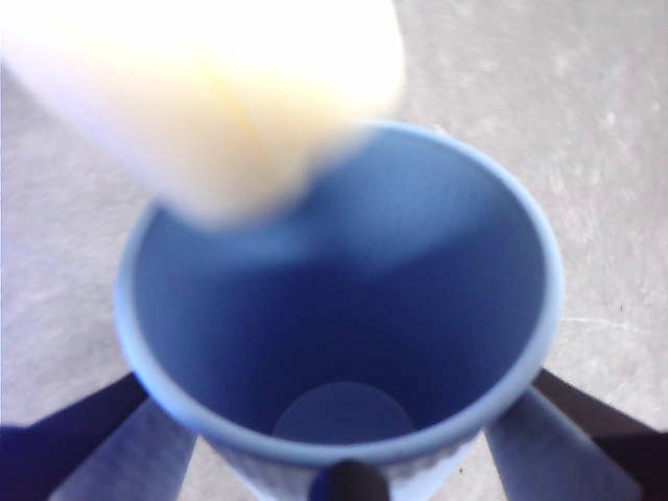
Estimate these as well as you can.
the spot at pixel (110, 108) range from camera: 4.0 inches.
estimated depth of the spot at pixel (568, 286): 15.8 inches.
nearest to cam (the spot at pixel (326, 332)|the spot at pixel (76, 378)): The spot at pixel (326, 332).
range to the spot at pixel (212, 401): 4.2 inches.
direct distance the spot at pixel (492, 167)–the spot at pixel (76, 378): 7.0 inches.
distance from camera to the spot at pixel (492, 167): 3.5 inches.
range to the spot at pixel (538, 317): 3.0 inches.
